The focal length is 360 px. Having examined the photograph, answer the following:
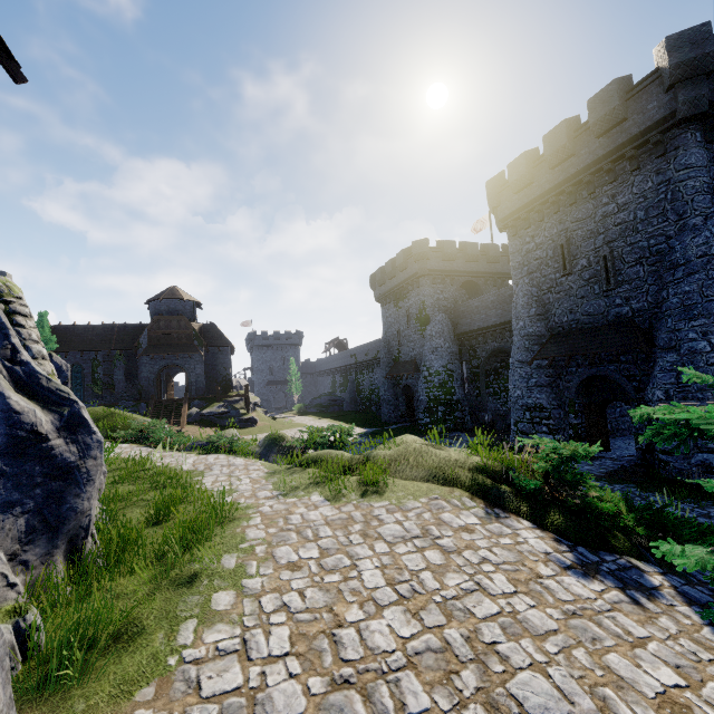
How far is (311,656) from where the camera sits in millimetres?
3383

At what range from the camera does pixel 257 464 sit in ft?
34.8

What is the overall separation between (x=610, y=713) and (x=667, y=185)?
62.1 feet

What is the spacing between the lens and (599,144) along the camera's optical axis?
16.8 meters

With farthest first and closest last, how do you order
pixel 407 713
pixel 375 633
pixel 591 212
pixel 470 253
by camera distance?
pixel 470 253 > pixel 591 212 > pixel 375 633 > pixel 407 713

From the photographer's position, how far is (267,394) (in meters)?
76.2

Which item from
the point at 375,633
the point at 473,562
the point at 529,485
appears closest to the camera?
the point at 375,633

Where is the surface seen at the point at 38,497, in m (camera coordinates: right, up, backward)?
(-3.37, -1.48, -3.78)

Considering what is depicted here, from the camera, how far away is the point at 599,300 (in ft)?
58.0

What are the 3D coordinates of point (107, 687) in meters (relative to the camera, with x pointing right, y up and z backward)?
(-2.02, -2.68, -2.89)

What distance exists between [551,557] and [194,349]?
3993cm

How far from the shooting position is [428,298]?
32531mm

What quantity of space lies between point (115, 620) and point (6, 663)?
2070 mm

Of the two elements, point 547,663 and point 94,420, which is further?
point 94,420

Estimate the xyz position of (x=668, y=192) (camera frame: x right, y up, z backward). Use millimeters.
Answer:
(12917, 6817, -14789)

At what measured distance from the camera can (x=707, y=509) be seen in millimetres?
10945

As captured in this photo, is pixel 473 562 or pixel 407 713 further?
pixel 473 562

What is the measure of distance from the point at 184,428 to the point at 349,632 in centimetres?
3209

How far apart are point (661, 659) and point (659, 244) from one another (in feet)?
56.0

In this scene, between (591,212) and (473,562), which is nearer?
(473,562)

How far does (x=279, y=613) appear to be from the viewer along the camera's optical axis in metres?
3.90

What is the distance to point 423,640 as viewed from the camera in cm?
360

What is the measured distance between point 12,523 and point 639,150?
22.7m
